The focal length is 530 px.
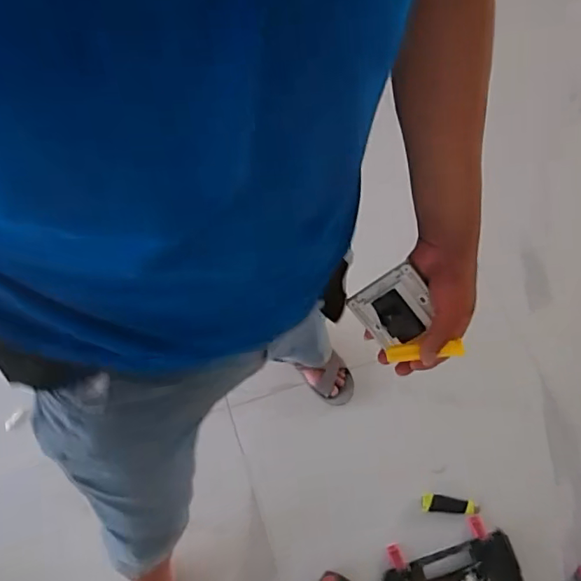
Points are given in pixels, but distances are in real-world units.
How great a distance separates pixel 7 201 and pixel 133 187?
0.162 ft

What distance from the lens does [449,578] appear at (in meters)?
1.07

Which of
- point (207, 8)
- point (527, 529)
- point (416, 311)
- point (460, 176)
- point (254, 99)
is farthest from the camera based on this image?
point (527, 529)

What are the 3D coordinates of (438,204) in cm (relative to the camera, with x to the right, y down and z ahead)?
(14.3, -8.1, 50.3)

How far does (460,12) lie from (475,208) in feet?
0.54

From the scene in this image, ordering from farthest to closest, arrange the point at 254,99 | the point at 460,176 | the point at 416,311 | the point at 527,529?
the point at 527,529 → the point at 416,311 → the point at 460,176 → the point at 254,99

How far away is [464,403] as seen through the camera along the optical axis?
129.3cm

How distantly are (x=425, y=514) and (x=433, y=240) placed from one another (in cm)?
86.5

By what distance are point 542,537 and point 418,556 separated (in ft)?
0.97

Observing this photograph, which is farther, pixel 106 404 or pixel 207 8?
pixel 106 404

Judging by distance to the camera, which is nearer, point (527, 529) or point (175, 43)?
point (175, 43)

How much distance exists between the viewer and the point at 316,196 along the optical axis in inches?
14.13

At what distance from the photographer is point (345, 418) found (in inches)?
50.15

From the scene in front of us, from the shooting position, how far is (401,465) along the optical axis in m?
1.21

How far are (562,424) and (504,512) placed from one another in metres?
0.28

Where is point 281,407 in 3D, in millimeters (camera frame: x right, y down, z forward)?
(-20, 286, 1283)

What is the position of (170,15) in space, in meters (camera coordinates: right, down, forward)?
(-0.040, -0.094, 0.196)

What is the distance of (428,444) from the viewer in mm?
1241

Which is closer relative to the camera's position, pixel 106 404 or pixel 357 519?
pixel 106 404

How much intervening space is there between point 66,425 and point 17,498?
2.947 feet

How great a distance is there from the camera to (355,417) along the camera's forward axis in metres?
1.27

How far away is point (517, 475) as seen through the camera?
1.19 meters

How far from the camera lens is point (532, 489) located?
3.845ft
